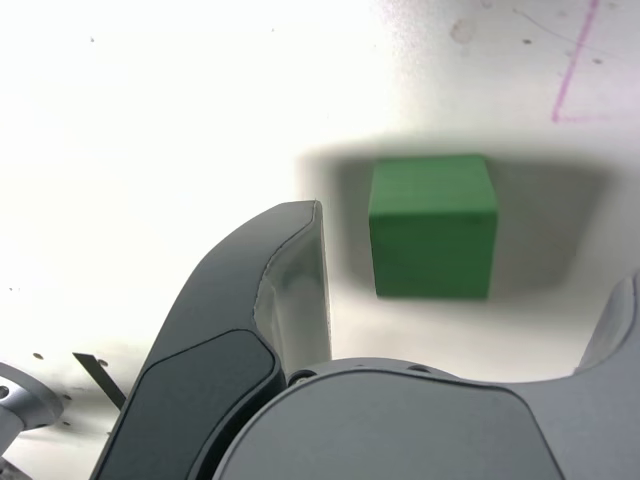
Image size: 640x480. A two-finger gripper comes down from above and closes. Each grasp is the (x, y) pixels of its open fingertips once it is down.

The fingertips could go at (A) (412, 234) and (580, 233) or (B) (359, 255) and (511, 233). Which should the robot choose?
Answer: B

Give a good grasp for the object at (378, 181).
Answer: [[350, 214], [514, 209]]

